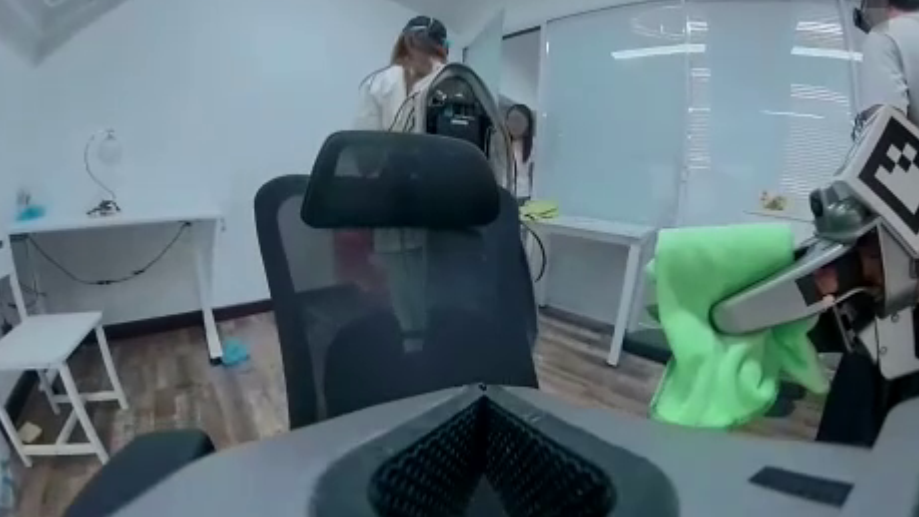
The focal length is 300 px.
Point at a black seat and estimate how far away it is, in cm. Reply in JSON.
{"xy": [395, 261], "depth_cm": 52.7}
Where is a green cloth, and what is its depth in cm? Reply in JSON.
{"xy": [693, 267], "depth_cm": 19.1}
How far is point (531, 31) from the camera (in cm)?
226.7
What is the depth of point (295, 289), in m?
0.44
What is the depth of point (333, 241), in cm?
49.1
